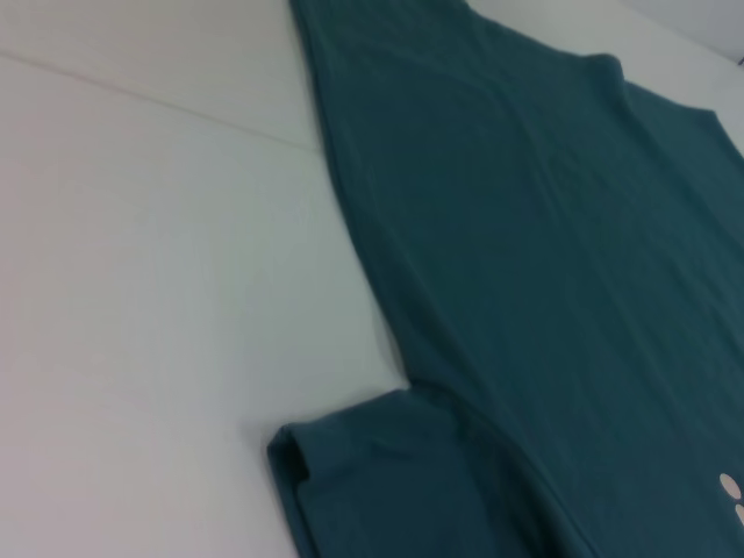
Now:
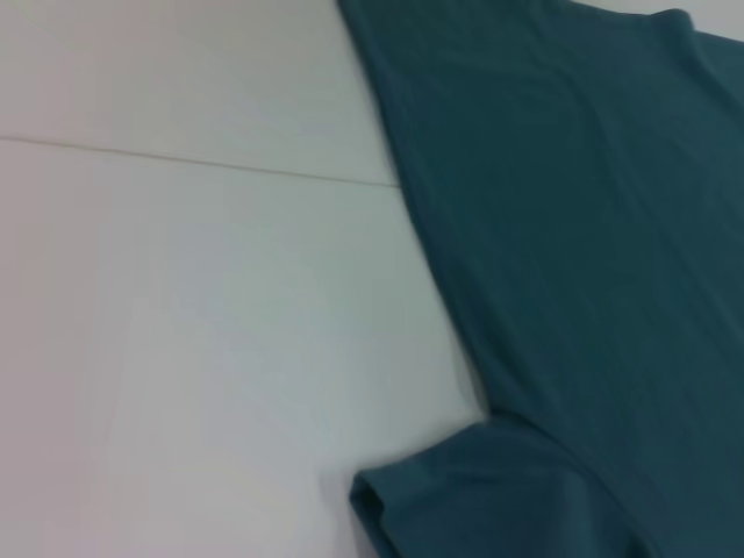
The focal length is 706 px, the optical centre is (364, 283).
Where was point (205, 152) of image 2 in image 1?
[114, 74]
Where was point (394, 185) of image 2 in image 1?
[317, 148]
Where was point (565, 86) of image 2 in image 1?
[497, 96]
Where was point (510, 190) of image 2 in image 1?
[435, 175]
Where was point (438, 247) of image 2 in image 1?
[357, 213]
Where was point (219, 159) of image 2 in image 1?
[128, 84]
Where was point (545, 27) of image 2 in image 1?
[483, 41]
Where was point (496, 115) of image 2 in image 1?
[428, 107]
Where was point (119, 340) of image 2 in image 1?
out of view
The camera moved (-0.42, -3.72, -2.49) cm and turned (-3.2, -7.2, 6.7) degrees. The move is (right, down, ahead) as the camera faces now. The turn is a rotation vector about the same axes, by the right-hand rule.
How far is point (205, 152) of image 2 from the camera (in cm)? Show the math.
Same point in image 1: (114, 74)
Lens distortion: small
Without the rotation = (114, 74) rotated by (3.2, 7.2, -6.7) degrees = (183, 64)
Disparity in y = 64 - 152 = -88 px
Pixels from centre = 64 - 283 = -219 px
Depth = (focal length × move down - pixels from centre × move ahead) / disparity = (706 × (-3.72) - (-219) × (-2.49)) / (-88) = (-2626.32 - 545.31) / (-88) = -3171.63 / (-88) = 36.0 cm
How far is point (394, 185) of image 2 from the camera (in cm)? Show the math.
Same point in image 1: (317, 148)
Lens distortion: small
Without the rotation = (317, 148) rotated by (3.2, 7.2, -6.7) degrees = (388, 108)
Disparity in y = 108 - 185 = -77 px
Pixels from centre = 108 - 283 = -175 px
Depth = (focal length × move down - pixels from centre × move ahead) / disparity = (706 × (-3.72) - (-175) × (-2.49)) / (-77) = (-2626.32 - 435.75) / (-77) = -3062.07 / (-77) = 39.8 cm
